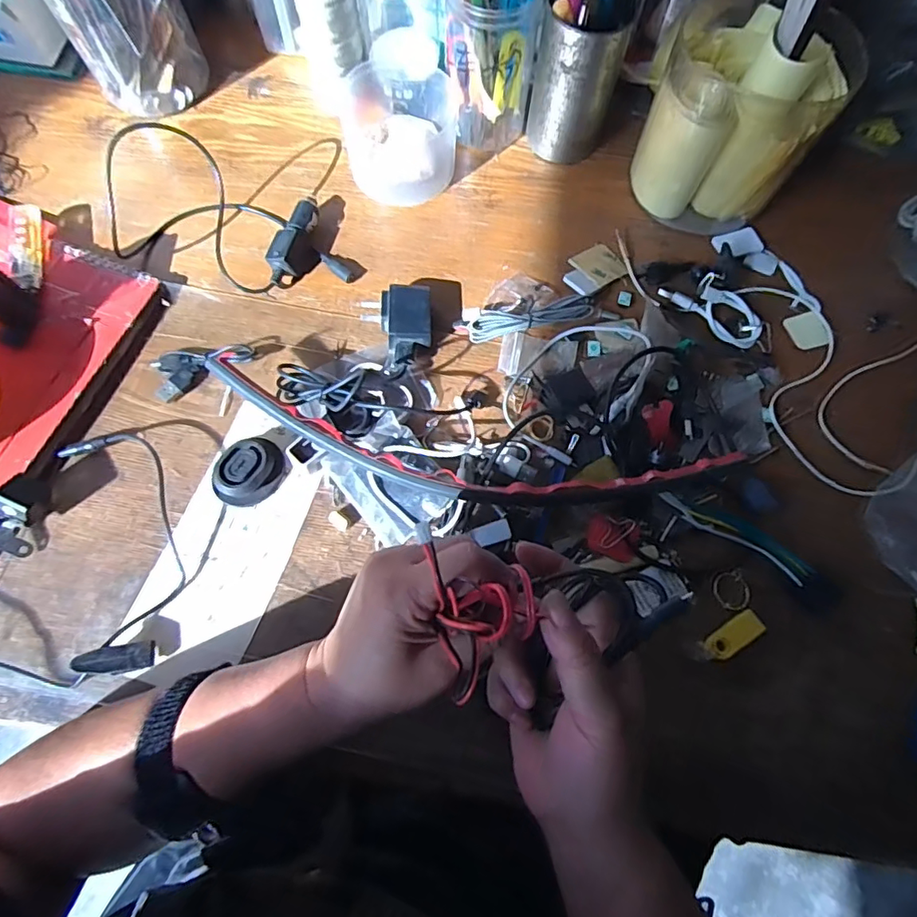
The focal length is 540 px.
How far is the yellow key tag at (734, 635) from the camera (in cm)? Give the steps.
Opposite edges: (708, 656), (758, 617)
Physical size ~ 4.1 cm
Size in the image = sqrt((758 - 708)**2 + (656 - 617)**2) = 63 px
Depth = focal length * physical size / size in the image = 540 * 4.1 / 63 = 35.1 cm
